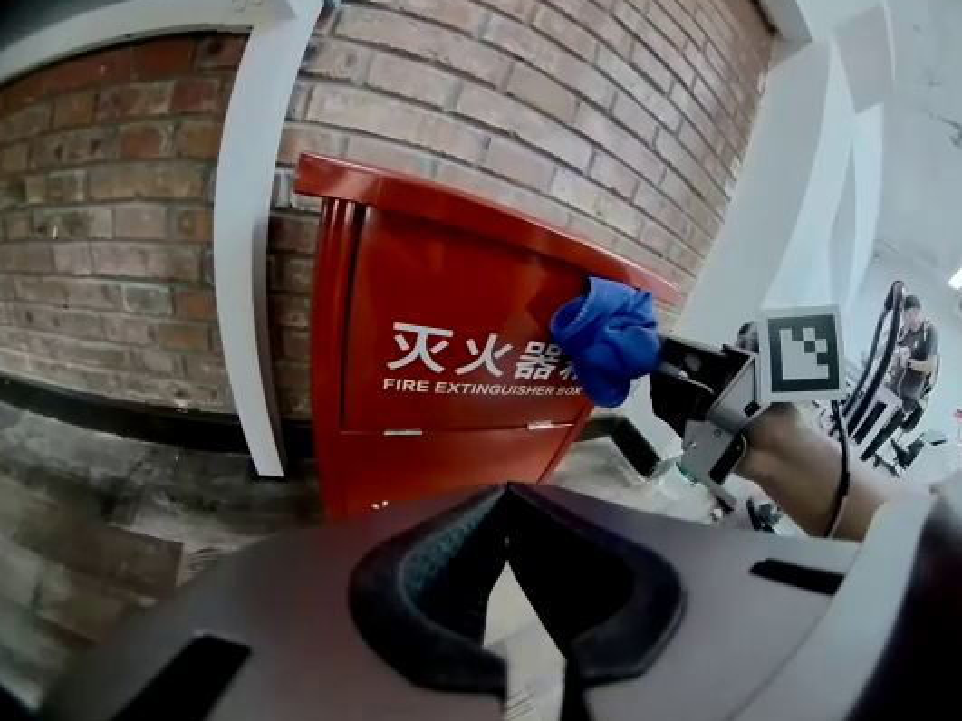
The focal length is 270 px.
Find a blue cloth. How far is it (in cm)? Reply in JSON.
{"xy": [606, 330], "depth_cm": 23.2}
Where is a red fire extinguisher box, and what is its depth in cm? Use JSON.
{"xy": [441, 383], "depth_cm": 23.9}
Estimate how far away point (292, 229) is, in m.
0.292
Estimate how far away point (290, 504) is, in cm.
38.1
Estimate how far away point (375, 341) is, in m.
0.196
